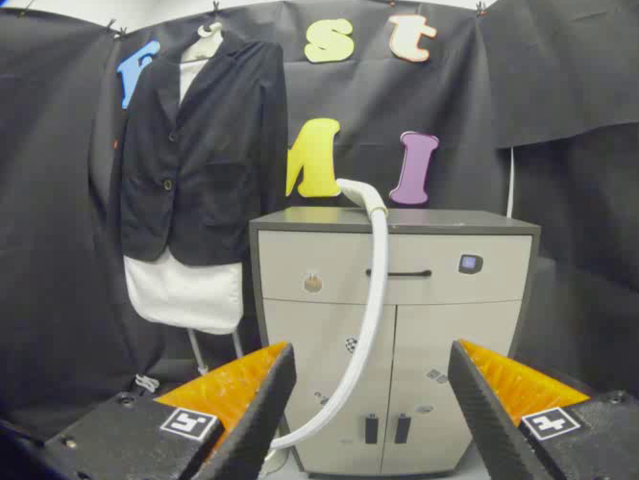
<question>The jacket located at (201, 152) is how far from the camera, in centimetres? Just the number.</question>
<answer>64.8</answer>
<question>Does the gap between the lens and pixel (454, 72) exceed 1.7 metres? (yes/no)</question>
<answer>No.</answer>
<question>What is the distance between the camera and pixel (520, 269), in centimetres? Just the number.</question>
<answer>48.9</answer>
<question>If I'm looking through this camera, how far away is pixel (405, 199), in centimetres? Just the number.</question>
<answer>110.4</answer>
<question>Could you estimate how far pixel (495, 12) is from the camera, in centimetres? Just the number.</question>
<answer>74.2</answer>
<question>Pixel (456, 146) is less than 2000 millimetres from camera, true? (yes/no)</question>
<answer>Yes.</answer>
